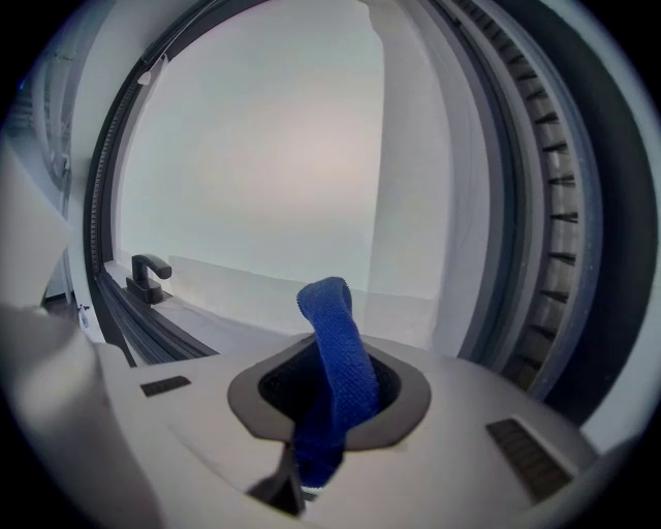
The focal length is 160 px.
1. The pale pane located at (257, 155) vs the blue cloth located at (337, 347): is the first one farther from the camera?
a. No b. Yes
b.
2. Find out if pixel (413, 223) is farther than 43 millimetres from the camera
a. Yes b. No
a.
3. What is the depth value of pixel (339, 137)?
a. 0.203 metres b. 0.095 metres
b.
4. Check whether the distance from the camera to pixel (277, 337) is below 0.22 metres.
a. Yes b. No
a.
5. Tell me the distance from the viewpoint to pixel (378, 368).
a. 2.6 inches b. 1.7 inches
a.
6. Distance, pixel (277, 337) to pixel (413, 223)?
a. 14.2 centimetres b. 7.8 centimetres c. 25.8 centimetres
a.
